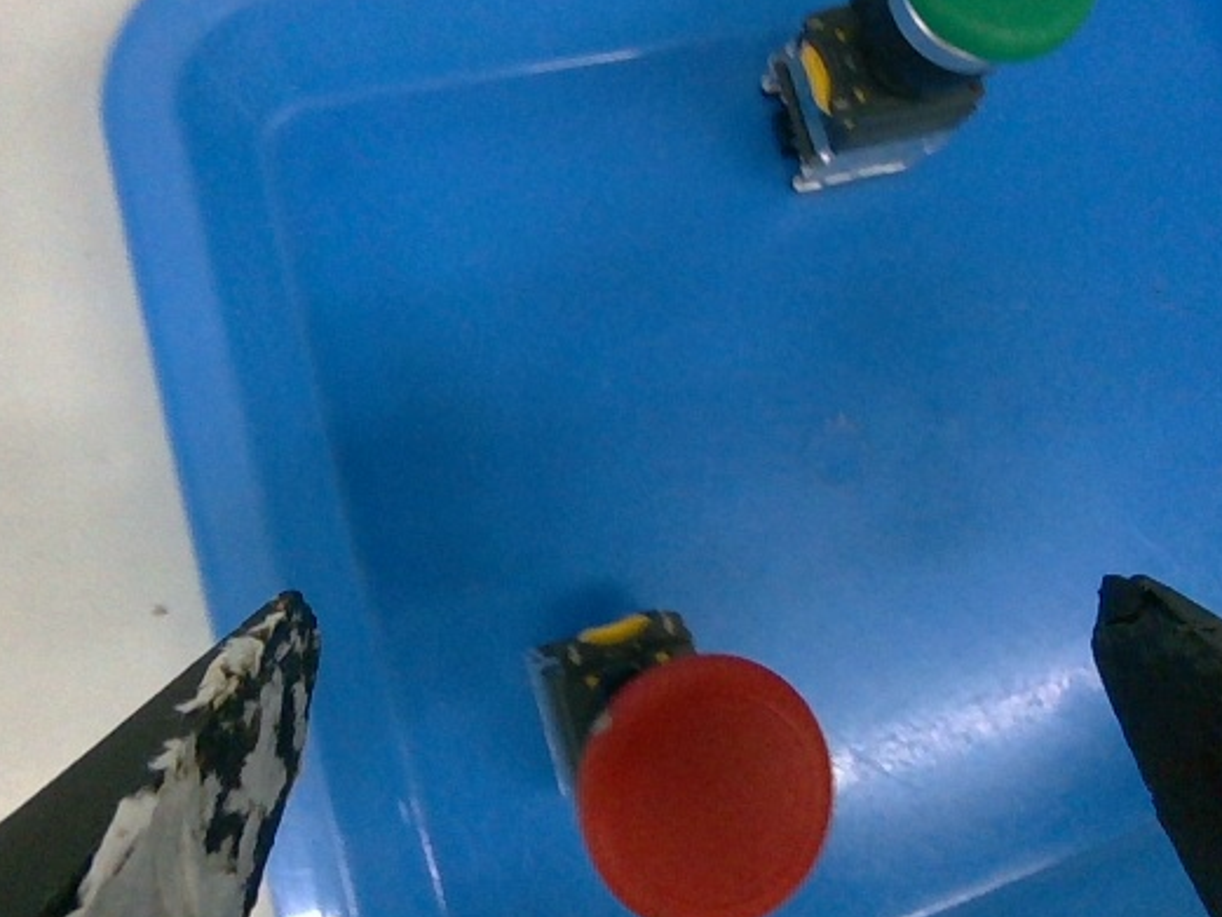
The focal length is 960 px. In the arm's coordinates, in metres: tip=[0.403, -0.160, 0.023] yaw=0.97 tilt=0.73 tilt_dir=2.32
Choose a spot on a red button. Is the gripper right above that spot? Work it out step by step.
Red button: pixel (704, 789)
Where the gripper would land: (581, 598)
Gap right in the image ≈ 0.009 m
Gap up in the image ≈ -0.025 m
Image right, in the arm's axes = (cos(yaw), sin(yaw)) = (cos(0.97), sin(0.97)) = (0.565, 0.825)
Image up, in the arm's axes = (-sin(yaw), cos(yaw)) = (-0.825, 0.565)
Move = gap right × image right + gap up × image up = 0.009 × (0.565, 0.825) + (-0.025) × (-0.825, 0.565) = (0.026, -0.007) m
New position = tip + move = (0.403, -0.160) + (0.026, -0.007) = (0.429, -0.167) m
Length of the move = √(0.026² + (-0.007)²) = 0.027 m
Lined up (within 0.02 m)? 0.027 ≥ 0.02, so no
